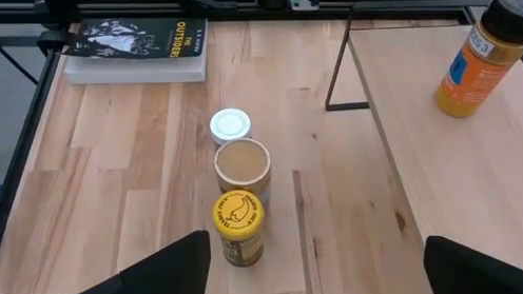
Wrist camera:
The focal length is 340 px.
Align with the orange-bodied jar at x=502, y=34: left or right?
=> Right.
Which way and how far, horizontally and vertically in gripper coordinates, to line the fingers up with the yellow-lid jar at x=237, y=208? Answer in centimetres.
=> Left 5.9 centimetres, down 7.4 centimetres.
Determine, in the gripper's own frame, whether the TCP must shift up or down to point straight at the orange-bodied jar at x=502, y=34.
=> Up.
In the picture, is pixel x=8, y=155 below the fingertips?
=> No.
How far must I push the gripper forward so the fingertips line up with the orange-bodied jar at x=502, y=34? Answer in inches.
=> Roughly 7.9 inches.
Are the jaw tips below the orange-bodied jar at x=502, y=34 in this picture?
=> Yes.
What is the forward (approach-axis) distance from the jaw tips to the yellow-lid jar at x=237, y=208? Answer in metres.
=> Roughly 0.205 metres.
